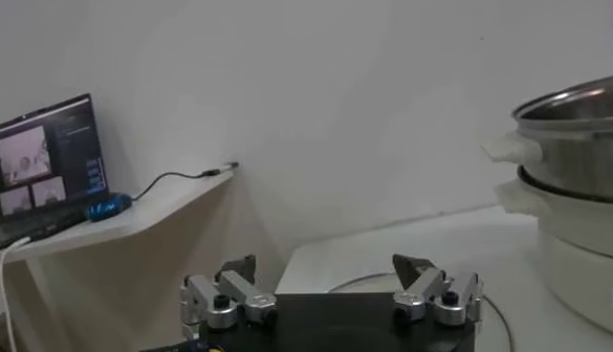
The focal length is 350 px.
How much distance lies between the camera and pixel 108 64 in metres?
0.79

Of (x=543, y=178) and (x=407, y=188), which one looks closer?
(x=543, y=178)

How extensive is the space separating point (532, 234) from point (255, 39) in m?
0.62

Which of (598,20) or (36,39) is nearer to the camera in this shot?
(598,20)

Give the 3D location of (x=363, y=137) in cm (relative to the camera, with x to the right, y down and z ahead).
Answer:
(11.6, -7.8, 71.2)

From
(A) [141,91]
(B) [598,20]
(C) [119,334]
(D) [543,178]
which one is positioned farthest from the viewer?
(C) [119,334]

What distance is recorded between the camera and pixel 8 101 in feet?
2.82

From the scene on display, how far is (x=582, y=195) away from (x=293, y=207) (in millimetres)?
544

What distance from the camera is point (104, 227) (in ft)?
1.61

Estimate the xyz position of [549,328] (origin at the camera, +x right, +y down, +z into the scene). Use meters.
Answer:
(0.257, 0.161, 0.361)

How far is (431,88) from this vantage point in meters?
0.67

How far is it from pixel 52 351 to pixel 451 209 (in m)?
0.99

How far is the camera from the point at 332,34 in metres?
0.68

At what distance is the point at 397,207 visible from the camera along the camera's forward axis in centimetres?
73.1

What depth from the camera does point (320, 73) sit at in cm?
70.0

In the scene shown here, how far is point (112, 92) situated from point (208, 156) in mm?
272

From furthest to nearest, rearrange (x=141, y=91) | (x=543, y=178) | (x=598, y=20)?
1. (x=141, y=91)
2. (x=598, y=20)
3. (x=543, y=178)

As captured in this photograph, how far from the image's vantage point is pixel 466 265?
517 millimetres

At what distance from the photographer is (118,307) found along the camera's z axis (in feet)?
3.02

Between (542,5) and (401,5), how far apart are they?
237mm

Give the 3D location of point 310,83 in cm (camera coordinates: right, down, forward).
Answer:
(0.9, -18.8, 70.8)

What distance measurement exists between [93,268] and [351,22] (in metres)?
0.88

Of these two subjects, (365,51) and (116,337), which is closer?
(365,51)
